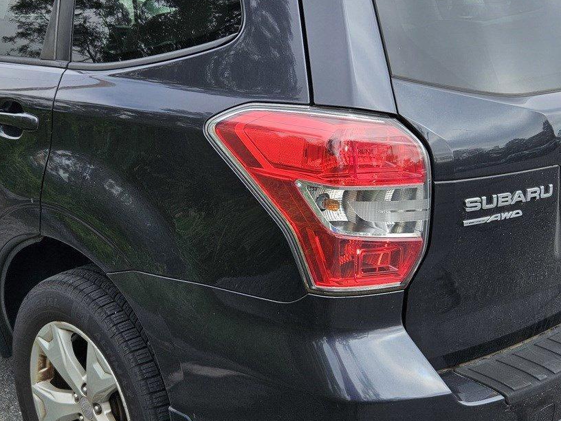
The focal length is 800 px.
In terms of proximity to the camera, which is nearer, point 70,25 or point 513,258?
point 513,258

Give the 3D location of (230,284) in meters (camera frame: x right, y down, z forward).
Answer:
(-0.11, 0.16, 1.73)

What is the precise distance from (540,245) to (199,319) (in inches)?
31.9

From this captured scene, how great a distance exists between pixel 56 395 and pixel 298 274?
102 centimetres

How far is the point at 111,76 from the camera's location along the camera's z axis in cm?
202

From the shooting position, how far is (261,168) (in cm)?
167

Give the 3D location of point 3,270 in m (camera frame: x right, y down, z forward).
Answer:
(-0.87, 0.19, 2.46)

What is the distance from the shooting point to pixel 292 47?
5.62 feet

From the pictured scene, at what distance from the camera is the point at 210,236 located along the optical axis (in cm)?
175

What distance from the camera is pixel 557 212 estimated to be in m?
1.94

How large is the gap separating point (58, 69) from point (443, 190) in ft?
3.71

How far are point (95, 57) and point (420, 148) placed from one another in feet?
3.12

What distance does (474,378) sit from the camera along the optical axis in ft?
5.87

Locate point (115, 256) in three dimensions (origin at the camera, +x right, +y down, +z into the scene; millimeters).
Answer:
(-411, 115, 1972)

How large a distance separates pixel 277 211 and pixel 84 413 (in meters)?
0.95

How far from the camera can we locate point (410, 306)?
1704mm

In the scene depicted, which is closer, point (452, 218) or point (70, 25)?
point (452, 218)

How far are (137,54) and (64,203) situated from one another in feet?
1.45

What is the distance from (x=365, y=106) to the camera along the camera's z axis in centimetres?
164

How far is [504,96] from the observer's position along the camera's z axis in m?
1.84

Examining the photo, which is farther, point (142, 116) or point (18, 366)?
point (18, 366)
